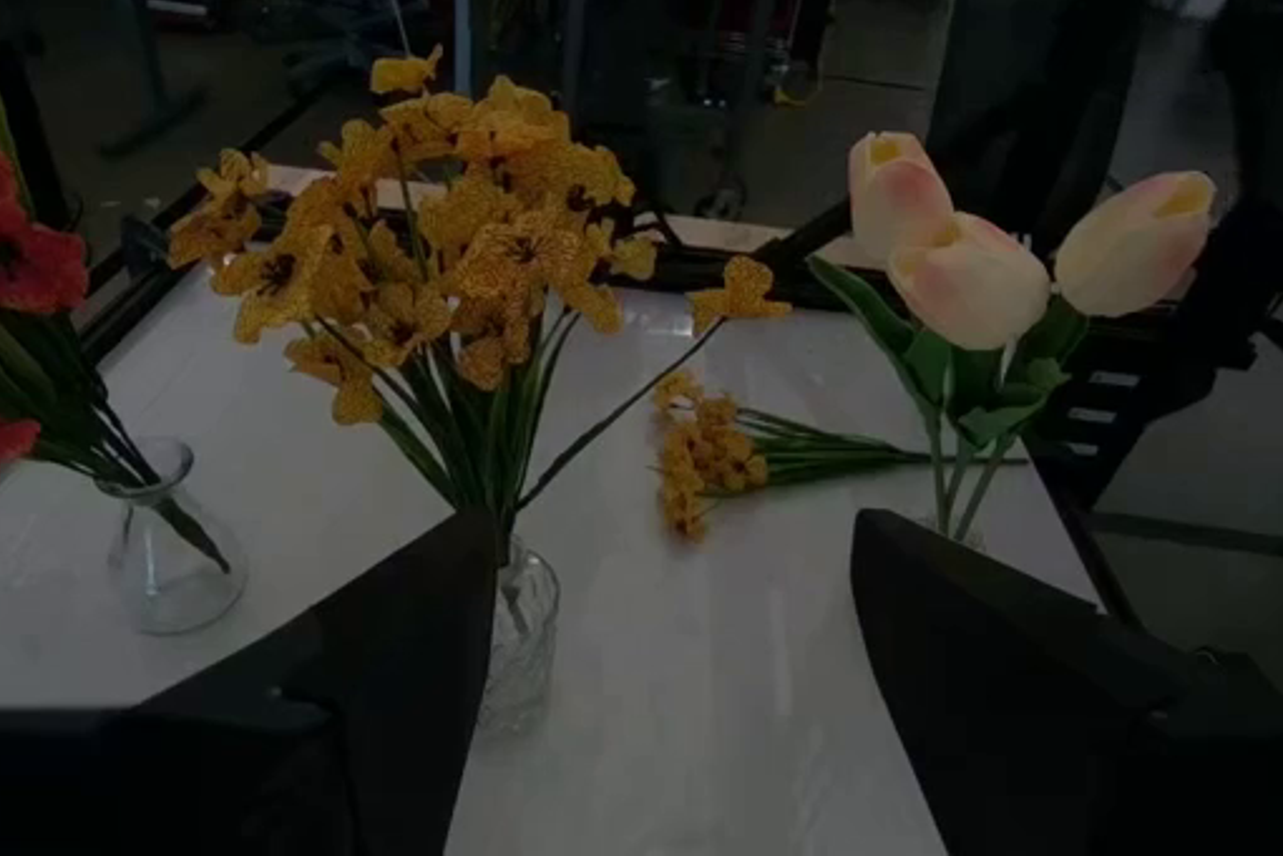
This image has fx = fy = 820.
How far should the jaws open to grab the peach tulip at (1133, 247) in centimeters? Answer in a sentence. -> I'd say 2.9cm.
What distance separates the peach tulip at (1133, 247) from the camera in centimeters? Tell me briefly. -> About 22.1cm from the camera.
